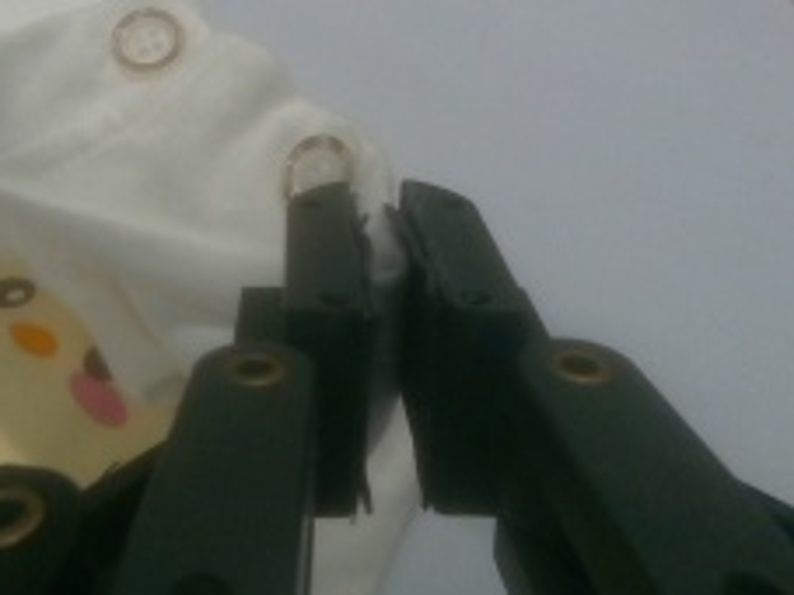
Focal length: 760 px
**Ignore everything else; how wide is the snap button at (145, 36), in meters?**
about 0.011 meters

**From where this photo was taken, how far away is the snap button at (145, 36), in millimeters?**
about 123 millimeters

